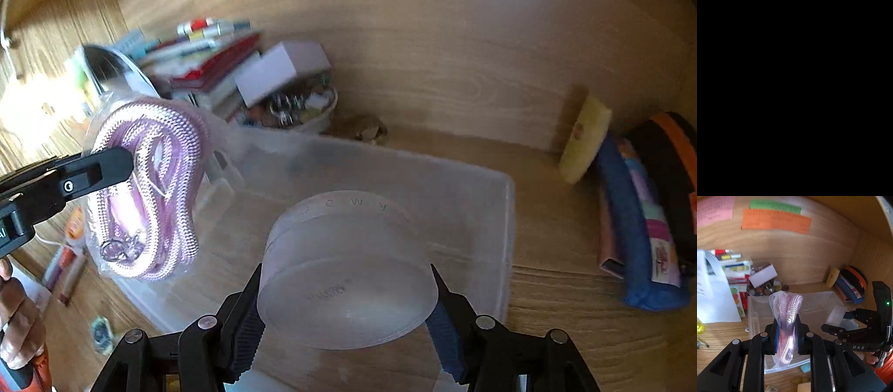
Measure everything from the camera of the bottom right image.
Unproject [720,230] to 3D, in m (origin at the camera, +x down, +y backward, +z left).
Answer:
(-0.168, -0.137, 0.191)

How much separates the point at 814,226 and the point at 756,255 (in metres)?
0.212

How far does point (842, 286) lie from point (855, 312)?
21.5cm

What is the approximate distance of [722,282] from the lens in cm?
11.9

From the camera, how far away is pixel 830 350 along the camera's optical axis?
0.064 meters

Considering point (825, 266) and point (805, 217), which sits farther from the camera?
point (825, 266)

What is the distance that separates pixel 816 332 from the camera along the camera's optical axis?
0.807 feet

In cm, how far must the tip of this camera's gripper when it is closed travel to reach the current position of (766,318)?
13.6

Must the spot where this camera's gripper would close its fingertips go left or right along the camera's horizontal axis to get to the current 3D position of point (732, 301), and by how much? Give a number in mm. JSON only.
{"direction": "left", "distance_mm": 119}

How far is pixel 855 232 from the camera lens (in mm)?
313

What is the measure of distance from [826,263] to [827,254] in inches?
1.82

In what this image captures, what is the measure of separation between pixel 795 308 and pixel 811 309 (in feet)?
0.680

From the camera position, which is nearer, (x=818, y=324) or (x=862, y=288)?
(x=818, y=324)

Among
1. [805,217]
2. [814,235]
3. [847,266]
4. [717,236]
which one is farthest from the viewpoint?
[847,266]

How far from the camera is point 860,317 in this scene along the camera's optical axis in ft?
0.577

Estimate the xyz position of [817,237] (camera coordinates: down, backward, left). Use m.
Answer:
(-0.201, -0.284, -0.087)

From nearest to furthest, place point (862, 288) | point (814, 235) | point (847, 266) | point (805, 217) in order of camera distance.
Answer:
point (805, 217), point (814, 235), point (862, 288), point (847, 266)

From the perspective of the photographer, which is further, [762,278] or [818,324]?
[818,324]

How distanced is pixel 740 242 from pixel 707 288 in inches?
6.17

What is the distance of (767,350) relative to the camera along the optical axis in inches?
2.41

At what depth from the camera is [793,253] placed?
0.294m

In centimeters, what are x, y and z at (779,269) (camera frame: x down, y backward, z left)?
(-8.7, -31.2, 5.4)

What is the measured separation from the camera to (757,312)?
0.749 feet

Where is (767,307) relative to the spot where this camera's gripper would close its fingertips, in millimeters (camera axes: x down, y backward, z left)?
(3, -105, 62)

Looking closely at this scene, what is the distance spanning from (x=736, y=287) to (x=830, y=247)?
0.367 metres

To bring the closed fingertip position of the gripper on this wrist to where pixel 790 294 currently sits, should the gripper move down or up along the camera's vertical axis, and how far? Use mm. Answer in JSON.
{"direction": "up", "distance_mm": 34}

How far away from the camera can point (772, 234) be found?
22.0 cm
